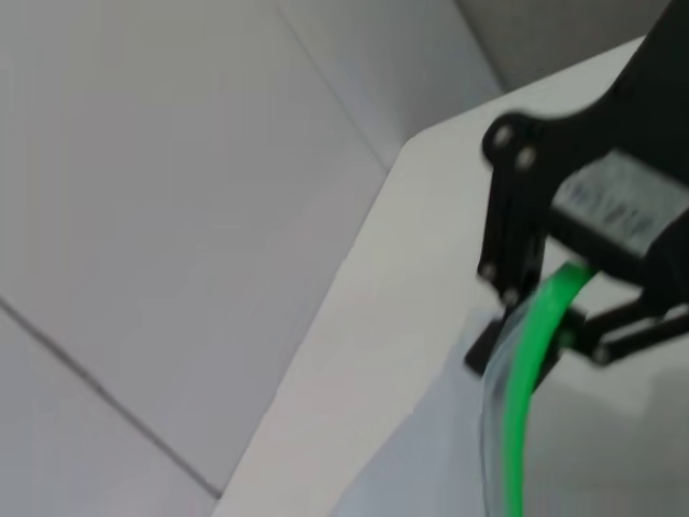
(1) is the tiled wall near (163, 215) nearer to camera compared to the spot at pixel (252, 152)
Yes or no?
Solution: Yes.
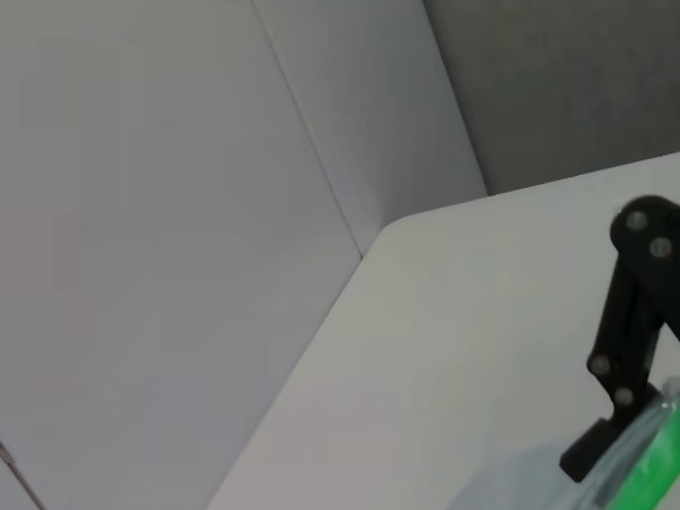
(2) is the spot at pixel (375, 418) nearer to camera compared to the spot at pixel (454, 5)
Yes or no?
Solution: Yes.
